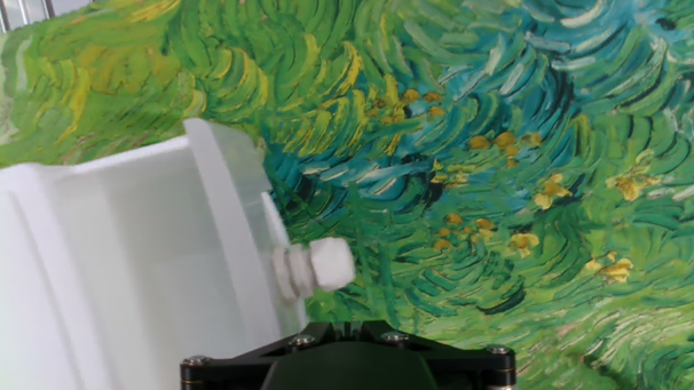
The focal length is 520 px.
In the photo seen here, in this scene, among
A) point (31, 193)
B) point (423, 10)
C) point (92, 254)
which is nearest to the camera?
point (31, 193)

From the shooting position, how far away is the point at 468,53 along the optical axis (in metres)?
0.41

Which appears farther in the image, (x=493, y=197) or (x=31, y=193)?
(x=493, y=197)

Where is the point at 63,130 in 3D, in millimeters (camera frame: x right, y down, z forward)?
(-232, -52, 428)

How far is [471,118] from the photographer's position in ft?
1.35

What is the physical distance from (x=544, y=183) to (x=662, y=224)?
99 millimetres

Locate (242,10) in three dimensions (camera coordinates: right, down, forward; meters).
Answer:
(-0.083, -0.146, 0.414)

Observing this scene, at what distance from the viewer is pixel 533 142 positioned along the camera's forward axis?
1.347ft

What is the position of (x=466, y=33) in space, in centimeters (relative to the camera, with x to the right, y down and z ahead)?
(9.4, -12.7, 40.7)

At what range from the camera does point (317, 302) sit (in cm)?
42.8

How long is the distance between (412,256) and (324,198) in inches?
3.41

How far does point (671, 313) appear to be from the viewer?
0.41 m

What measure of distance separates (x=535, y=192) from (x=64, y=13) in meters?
0.41

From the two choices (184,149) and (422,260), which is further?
(422,260)

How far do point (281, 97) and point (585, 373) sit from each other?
1.095 ft

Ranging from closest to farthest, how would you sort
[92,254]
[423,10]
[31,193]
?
[31,193] → [92,254] → [423,10]

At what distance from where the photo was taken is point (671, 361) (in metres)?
0.42

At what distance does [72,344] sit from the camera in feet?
0.78

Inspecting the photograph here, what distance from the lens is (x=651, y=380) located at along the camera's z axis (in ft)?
1.37

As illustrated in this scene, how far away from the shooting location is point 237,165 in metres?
0.26

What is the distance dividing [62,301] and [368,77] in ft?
0.89

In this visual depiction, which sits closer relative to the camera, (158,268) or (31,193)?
(31,193)

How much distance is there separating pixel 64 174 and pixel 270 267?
0.11 metres
